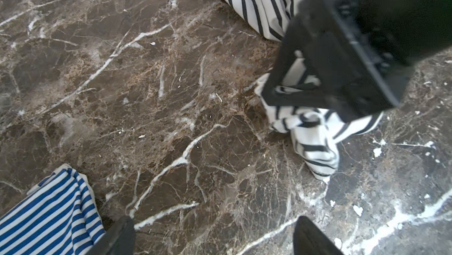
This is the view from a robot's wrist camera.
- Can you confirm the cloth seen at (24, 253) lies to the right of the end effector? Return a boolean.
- false
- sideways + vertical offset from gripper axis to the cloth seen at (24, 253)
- 18.0 cm left, 11.1 cm down
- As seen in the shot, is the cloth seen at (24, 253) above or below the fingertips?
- below
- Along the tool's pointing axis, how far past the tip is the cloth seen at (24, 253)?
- roughly 5.2 cm
